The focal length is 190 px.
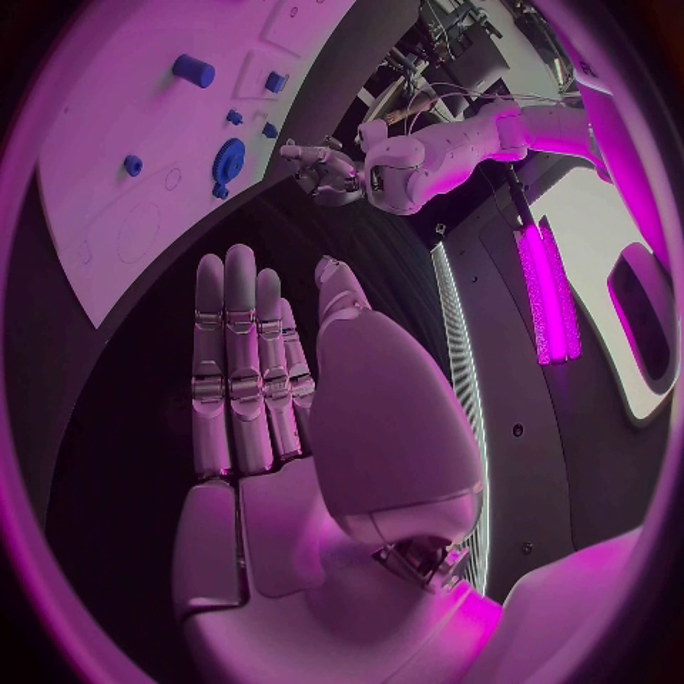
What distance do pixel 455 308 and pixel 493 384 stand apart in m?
0.86

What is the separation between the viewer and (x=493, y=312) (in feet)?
4.52

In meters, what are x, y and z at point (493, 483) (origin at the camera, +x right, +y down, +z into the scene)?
(0.981, 0.711, 0.834)

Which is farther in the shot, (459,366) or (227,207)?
(459,366)

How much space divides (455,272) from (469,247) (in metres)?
0.36

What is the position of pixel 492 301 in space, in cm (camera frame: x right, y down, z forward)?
(145.3, -30.2, 143.3)

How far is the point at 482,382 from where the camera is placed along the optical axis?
4.062 ft

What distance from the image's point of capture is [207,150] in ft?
0.54

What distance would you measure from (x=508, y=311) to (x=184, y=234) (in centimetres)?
198.9

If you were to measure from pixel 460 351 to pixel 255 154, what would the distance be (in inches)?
71.74

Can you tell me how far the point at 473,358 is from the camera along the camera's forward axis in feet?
4.59

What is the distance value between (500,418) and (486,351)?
1.624 ft

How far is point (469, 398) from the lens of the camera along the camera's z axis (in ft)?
4.14

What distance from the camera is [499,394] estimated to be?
3.511ft

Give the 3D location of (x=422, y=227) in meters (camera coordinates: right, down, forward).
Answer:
(1.257, -1.342, 2.462)

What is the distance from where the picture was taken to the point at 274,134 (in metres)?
0.24

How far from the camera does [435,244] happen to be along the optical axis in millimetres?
2543

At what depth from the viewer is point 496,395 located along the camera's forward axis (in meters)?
1.09

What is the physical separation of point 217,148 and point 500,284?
212.3 centimetres
